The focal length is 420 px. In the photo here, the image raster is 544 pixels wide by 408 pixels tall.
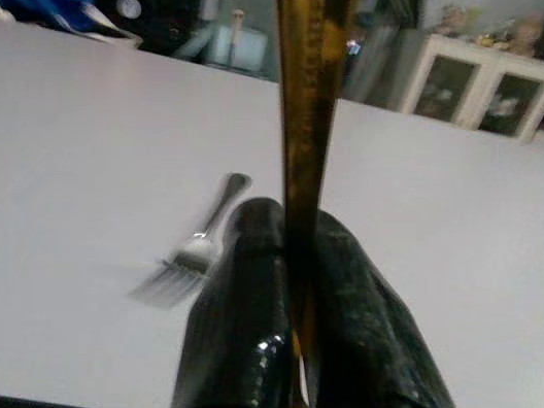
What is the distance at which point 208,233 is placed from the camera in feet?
0.944

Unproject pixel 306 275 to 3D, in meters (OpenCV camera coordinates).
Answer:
(0.006, 0.013, 0.076)

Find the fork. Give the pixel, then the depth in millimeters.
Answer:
[193, 251], 265 millimeters

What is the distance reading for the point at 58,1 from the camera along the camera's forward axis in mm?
867

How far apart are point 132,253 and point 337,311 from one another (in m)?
0.207

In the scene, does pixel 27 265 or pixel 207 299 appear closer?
pixel 207 299

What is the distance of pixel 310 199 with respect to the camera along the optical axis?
6.7cm

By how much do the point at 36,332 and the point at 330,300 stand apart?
0.170m

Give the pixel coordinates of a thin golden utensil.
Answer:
(313, 72)

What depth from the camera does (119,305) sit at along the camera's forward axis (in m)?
0.212

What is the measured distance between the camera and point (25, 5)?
83.4 cm

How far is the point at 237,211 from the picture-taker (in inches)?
3.69

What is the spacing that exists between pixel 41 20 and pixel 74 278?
2.791 feet

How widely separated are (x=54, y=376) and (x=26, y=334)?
0.088 feet

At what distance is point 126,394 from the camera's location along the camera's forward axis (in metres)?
0.172

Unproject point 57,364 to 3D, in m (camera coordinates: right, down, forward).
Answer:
(-0.091, 0.068, 0.174)

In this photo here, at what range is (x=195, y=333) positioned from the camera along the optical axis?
0.065 meters

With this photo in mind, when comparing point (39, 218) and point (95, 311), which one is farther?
point (39, 218)

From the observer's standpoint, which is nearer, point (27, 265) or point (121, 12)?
point (27, 265)
